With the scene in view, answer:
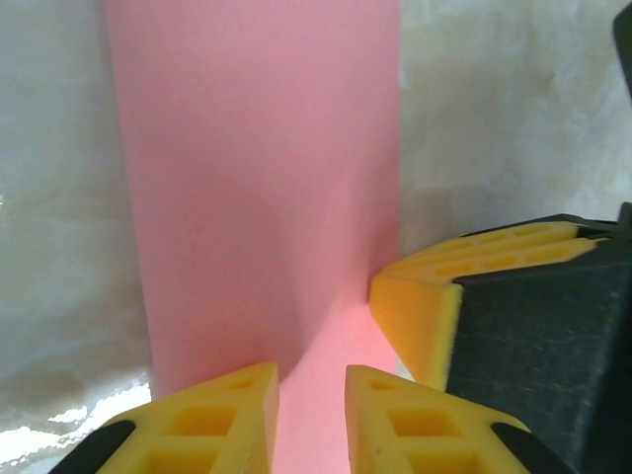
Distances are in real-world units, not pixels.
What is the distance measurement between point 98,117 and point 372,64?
0.261 feet

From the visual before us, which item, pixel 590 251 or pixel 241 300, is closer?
pixel 590 251

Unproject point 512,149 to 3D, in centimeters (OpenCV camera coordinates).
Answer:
(8.5, -3.8, 16.2)

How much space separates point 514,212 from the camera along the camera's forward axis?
0.170 m

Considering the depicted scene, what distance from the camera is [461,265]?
0.106 m

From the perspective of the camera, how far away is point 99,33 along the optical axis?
0.274ft

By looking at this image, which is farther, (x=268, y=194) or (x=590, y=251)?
(x=268, y=194)

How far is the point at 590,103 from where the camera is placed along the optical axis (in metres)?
0.185

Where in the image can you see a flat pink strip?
(256, 178)

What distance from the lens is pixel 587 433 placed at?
85mm

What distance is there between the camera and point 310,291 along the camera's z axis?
12.4 centimetres

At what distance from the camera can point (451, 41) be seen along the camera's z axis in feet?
0.441

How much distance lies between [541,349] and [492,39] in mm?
117

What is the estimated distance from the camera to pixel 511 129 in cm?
15.9

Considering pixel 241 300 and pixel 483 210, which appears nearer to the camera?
pixel 241 300

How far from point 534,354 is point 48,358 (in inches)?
4.37

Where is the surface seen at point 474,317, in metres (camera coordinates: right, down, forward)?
(0.037, 0.017, 0.088)

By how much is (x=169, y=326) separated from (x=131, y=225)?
29 mm
